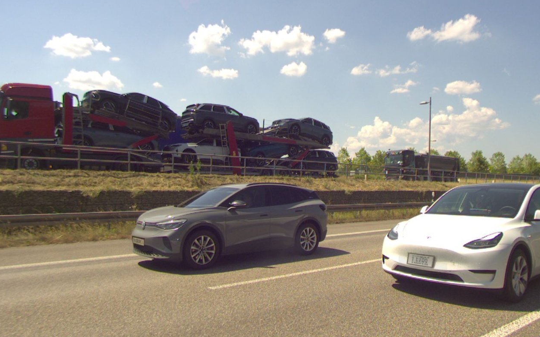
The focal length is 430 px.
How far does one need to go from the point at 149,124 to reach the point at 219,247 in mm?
14236

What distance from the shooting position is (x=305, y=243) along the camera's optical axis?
9666mm

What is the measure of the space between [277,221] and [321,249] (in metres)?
1.49

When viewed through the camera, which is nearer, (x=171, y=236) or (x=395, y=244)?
(x=395, y=244)

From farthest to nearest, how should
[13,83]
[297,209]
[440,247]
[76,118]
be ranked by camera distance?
[76,118] → [13,83] → [297,209] → [440,247]

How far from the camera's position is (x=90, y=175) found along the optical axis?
16.5 m

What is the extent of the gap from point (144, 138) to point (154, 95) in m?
2.45

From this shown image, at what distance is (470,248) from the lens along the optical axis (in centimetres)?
557

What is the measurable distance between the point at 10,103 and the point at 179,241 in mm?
15729

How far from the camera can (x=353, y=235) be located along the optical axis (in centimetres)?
1310

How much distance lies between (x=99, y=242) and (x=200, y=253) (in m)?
4.78

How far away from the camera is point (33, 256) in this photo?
9.08 meters

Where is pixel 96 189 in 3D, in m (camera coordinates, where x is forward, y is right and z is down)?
(15.46, -6.23, 0.74)

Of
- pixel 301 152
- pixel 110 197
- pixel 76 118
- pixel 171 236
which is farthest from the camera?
pixel 301 152

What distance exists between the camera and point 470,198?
26.6 ft

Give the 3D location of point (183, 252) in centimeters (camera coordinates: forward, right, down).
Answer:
(787, -160, 150)

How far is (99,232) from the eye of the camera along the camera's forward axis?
40.5ft

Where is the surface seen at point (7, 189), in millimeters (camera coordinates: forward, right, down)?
(13918, -8421, 651)

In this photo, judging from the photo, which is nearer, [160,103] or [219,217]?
[219,217]

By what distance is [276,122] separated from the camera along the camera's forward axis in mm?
27765

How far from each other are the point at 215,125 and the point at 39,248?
46.3ft

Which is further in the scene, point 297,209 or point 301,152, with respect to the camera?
point 301,152

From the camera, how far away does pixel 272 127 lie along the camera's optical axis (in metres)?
26.1
